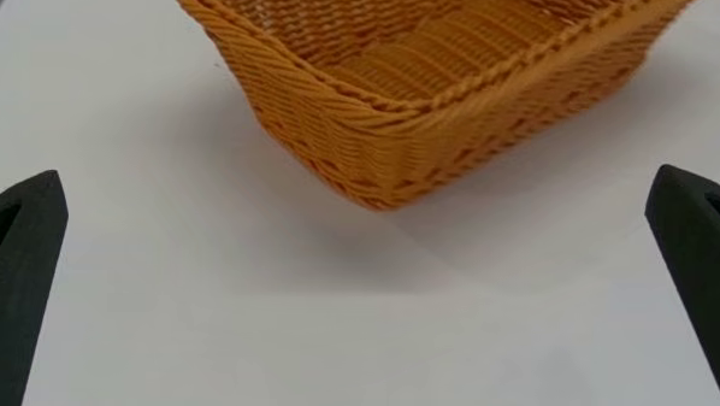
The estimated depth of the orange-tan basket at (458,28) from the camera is 563 mm.
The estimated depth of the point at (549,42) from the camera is 396 mm.
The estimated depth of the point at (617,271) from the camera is 403 mm.
